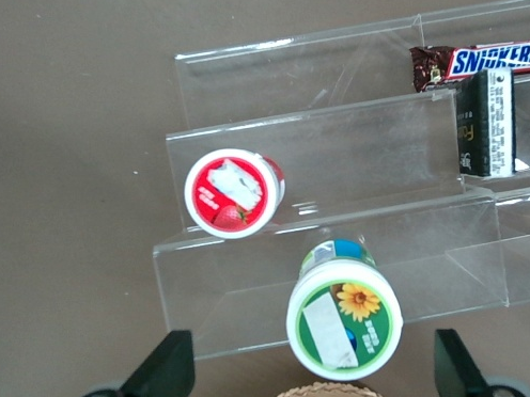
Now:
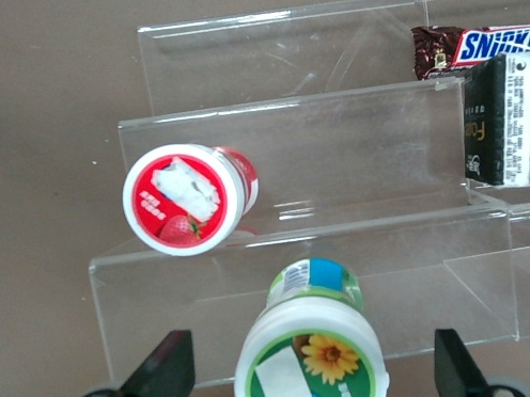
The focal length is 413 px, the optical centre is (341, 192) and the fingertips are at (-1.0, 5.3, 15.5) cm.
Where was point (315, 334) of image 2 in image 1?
[347, 283]
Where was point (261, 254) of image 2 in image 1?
[291, 238]
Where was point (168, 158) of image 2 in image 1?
[220, 160]
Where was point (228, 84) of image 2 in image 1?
[252, 101]
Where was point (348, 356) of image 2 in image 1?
[372, 300]
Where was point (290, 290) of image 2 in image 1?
[321, 260]
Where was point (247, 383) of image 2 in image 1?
[296, 323]
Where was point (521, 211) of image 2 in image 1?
[506, 197]
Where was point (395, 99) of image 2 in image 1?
[398, 109]
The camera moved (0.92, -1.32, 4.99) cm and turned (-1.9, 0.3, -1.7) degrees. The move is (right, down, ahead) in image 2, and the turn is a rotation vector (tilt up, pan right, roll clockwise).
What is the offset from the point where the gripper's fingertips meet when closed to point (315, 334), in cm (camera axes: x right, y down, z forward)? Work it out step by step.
Match in image 1: (347, 283)
Lens distortion: small
Without the rotation = (347, 283) rotated by (1.9, -0.3, 1.7) degrees = (342, 269)
Shift in y = 269 − 334 = -65 px
Pixels from centre = 269 − 192 = 77 px
Depth = (focal length × move down − pixels from centre × move ahead) / shift = (413 × (-1.32) − 77 × 4.99) / (-65) = (-545.16 − 384.23) / (-65) = -929.39 / (-65) = 14.3 cm
Right of the camera = (x − centre x) × depth / focal length = (315 − 341) × 14.3 / 413 = -0.9 cm
Down from the camera = (y − centre y) × depth / focal length = (334 − 192) × 14.3 / 413 = 4.9 cm
From the fingertips = (right, down, depth) − fingertips = (-0.9, 4.9, 14.3) − (-1.0, 5.3, 15.5) = (0.1, -0.4, -1.2) cm
Between the fingers? yes
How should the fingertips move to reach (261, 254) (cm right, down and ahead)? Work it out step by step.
Match in image 1: (291, 238)
Lens distortion: small
Without the rotation = (291, 238) rotated by (1.9, -0.3, 1.7) degrees = (288, 223)
Shift in y = 223 − 254 = -31 px
Pixels from centre = 223 − 192 = 31 px
Depth = (focal length × move down − pixels from centre × move ahead) / shift = (413 × (-1.32) − 31 × 4.99) / (-31) = (-545.16 − 154.69) / (-31) = -699.85 / (-31) = 22.6 cm
Right of the camera = (x − centre x) × depth / focal length = (261 − 341) × 22.6 / 413 = -4.4 cm
Down from the camera = (y − centre y) × depth / focal length = (254 − 192) × 22.6 / 413 = 3.4 cm
From the fingertips = (right, down, depth) − fingertips = (-4.4, 3.4, 22.6) − (-1.0, 5.3, 15.5) = (-3.4, -1.9, 7.1) cm
Between the fingers? no
